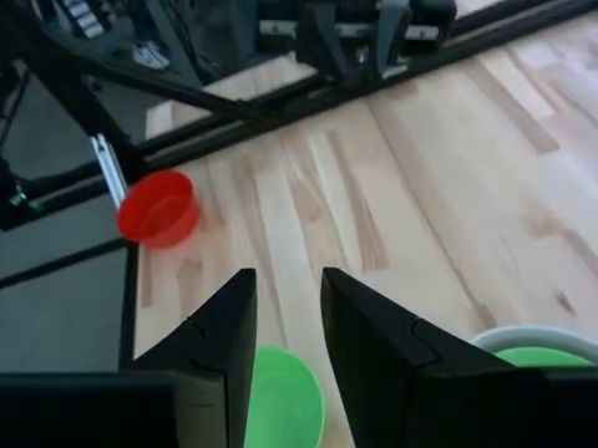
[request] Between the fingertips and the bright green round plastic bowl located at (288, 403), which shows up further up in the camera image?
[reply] The fingertips
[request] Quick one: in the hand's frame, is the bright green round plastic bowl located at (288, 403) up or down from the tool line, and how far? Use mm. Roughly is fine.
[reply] 247 mm down
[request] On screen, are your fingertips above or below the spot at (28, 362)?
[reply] Above
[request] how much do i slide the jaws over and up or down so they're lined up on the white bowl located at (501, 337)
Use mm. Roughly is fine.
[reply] 173 mm to the right / 133 mm down
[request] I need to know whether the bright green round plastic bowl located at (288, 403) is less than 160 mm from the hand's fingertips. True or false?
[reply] False
